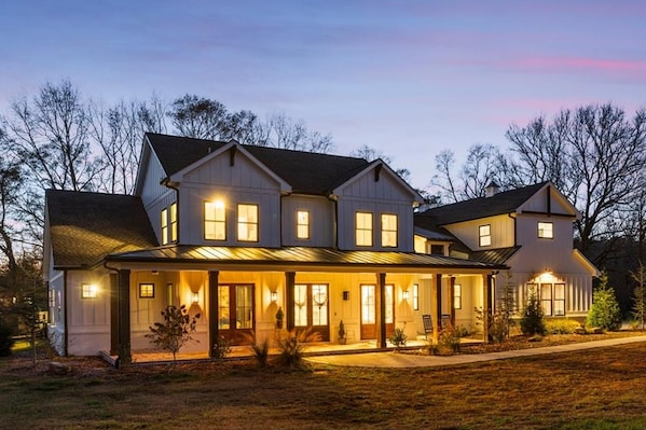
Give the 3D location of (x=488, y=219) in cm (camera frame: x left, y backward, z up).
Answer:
(-767, -2781, -20)

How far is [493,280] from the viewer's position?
81.8 feet

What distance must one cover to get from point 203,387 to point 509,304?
580 inches

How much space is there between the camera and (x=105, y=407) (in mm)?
10398

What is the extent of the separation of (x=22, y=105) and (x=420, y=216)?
22.0 metres

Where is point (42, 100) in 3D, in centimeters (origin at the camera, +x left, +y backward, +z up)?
(1520, -3231, 620)

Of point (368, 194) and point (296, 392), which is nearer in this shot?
point (296, 392)

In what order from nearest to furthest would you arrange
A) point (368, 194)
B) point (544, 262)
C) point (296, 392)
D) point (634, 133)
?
point (296, 392), point (368, 194), point (544, 262), point (634, 133)

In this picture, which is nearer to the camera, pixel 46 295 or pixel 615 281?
pixel 46 295

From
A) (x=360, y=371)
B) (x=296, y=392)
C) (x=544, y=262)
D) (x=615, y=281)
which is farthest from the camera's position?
(x=615, y=281)

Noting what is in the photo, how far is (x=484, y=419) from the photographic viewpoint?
30.3 feet

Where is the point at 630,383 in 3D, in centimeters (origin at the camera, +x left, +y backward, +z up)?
(-644, -1254, -353)

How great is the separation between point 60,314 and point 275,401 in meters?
11.4

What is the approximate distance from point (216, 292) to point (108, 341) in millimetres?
4535

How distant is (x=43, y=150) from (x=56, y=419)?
2592cm

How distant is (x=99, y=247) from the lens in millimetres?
19590

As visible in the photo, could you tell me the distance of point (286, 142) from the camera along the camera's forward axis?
40.4 meters

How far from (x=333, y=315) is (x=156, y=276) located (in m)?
6.15

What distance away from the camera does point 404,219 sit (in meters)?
23.0

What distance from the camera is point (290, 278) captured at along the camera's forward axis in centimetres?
1791

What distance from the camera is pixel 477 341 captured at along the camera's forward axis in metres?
21.4

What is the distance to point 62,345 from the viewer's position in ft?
60.2

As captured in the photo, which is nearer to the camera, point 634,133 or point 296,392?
point 296,392
